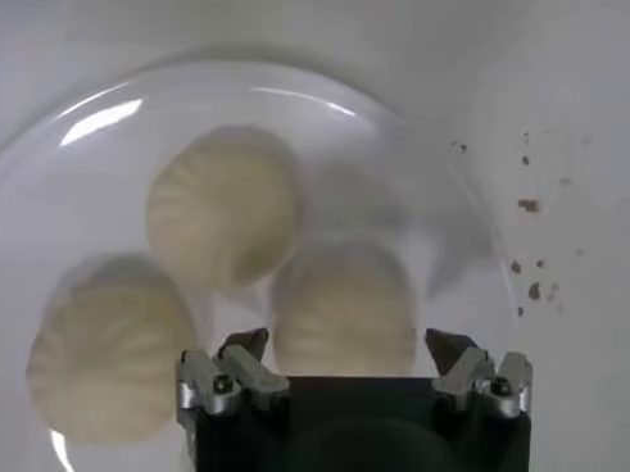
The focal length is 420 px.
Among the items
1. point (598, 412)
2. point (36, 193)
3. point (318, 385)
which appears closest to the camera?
point (318, 385)

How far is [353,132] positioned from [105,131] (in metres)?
0.13

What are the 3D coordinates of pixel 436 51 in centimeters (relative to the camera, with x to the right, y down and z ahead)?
(7.7, -11.6, 26.2)

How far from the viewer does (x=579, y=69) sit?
0.892ft

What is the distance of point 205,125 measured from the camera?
0.771 feet

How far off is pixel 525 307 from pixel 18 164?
301 mm

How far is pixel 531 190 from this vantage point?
265 millimetres

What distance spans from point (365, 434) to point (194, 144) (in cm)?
17.6

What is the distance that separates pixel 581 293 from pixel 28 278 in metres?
0.33

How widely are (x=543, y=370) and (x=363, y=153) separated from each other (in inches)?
7.02

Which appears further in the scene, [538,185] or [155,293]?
[538,185]

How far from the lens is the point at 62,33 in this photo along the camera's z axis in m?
0.24

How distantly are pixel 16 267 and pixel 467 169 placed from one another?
0.26m

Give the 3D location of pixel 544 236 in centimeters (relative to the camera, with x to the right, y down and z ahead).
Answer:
(14.8, 0.0, 26.5)

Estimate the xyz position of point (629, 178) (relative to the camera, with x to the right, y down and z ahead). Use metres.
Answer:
(0.210, -0.038, 0.271)

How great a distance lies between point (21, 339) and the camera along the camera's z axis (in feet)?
0.74

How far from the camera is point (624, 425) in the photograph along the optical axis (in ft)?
0.86

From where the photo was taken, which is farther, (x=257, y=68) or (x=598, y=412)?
(x=598, y=412)

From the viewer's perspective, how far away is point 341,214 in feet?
0.81

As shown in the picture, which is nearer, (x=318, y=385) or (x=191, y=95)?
(x=318, y=385)

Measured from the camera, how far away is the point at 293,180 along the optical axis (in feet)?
0.80

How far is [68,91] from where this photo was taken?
23.8 cm

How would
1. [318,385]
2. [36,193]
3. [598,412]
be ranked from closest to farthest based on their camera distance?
[318,385] → [36,193] → [598,412]
